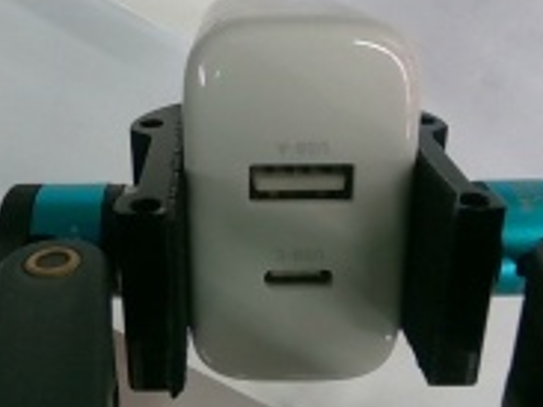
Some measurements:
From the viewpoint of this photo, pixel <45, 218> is 8.7 cm away.
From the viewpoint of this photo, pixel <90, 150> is 25.7 cm away.
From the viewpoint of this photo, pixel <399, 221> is 9.9 cm away.
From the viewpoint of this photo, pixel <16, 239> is 8.6 cm away.
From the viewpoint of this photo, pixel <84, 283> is 6.9 cm away.
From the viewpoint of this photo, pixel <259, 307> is 10.2 cm away.
